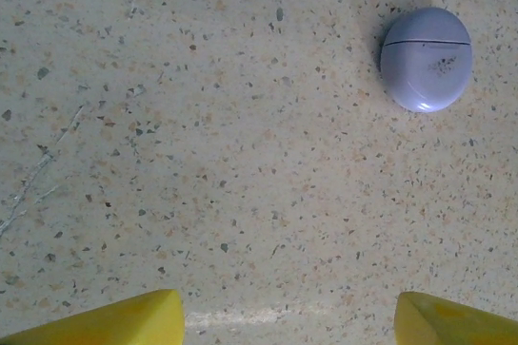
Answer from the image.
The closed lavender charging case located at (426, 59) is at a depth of 170 mm.
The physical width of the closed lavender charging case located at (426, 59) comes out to 46 mm.
